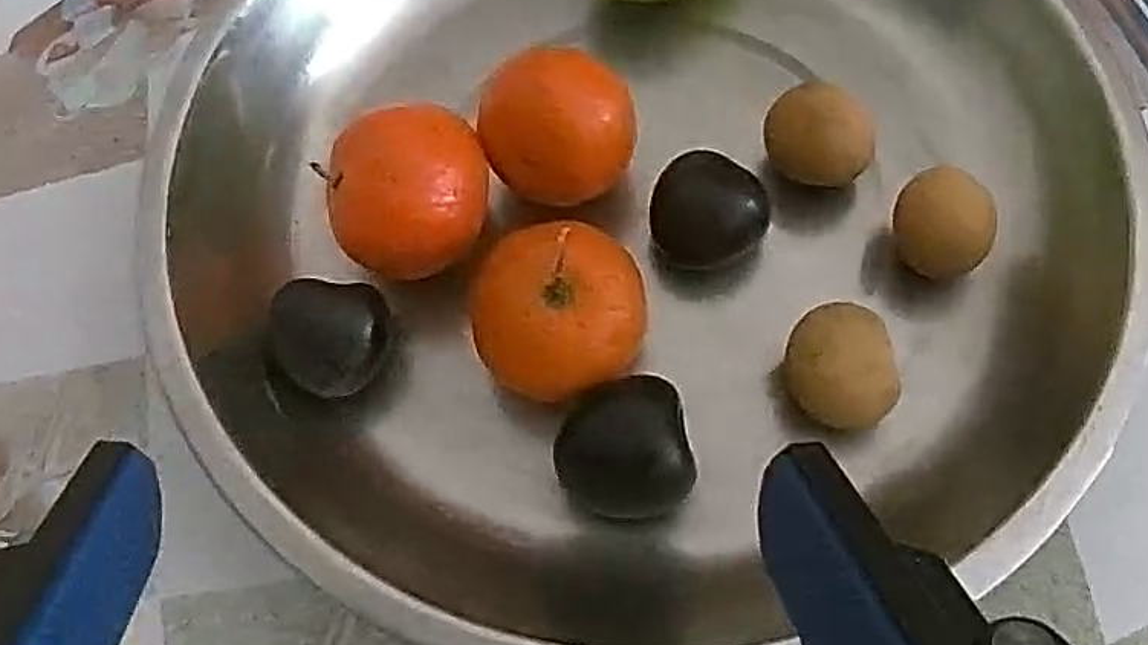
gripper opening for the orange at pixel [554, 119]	3.5 cm
